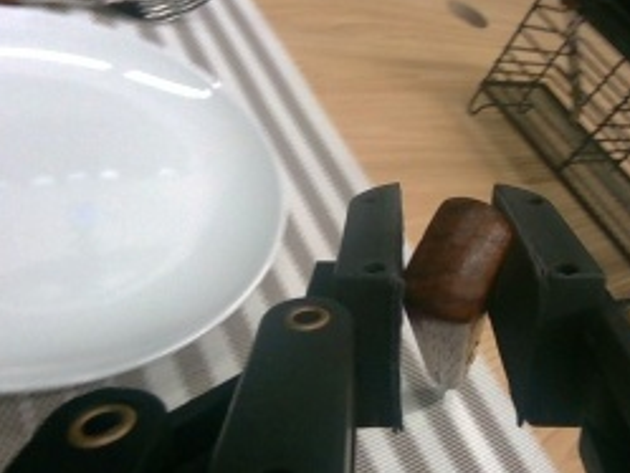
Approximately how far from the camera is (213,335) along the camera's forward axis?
235 millimetres

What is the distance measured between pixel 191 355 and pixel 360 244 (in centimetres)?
15.8

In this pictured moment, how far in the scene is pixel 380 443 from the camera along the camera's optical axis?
22.7cm

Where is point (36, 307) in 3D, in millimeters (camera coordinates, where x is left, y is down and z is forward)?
(100, 26, 218)

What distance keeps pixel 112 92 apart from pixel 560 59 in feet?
1.512

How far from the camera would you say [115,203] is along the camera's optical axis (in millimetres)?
257

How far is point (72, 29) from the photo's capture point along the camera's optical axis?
295 mm

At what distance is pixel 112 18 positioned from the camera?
34.1 cm

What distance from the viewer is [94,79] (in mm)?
297

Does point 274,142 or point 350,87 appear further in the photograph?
point 350,87

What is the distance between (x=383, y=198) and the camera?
0.334 feet

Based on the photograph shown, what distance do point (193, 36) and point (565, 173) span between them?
29.0cm

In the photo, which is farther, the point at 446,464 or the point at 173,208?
the point at 173,208

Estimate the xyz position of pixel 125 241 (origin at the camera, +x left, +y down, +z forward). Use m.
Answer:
(0.079, 0.002, 0.247)

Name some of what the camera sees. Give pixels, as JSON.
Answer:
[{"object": "rounded wooden handle", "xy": [461, 259]}]

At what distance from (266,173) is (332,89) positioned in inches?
4.85

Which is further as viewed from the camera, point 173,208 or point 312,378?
point 173,208

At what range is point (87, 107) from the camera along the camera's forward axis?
11.26 inches
